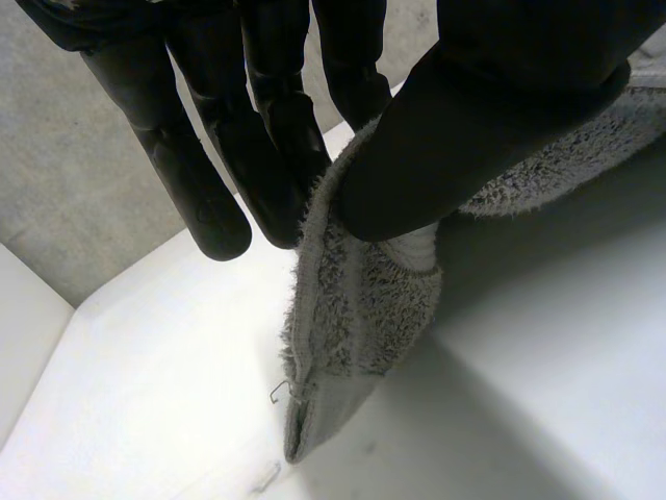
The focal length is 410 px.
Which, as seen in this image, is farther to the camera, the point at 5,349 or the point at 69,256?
the point at 69,256

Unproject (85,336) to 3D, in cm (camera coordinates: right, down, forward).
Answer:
(-31.0, 10.4, 50.6)

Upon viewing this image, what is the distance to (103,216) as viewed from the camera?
2.124 ft

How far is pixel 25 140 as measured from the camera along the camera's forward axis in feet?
1.906

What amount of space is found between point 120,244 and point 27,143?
0.190 m

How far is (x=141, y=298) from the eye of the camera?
1.698ft

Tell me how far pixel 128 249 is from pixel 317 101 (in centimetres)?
40.5

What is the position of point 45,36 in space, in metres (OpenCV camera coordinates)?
(-0.394, -0.295, 0.552)

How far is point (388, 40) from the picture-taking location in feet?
2.325

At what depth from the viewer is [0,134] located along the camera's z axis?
0.570 m

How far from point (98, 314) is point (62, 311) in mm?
107

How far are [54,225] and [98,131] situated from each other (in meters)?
0.162

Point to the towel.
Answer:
[354, 314]

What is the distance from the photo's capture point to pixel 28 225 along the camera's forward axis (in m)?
0.617

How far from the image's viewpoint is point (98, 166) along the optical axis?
62.2 cm

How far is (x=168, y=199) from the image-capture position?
671 millimetres
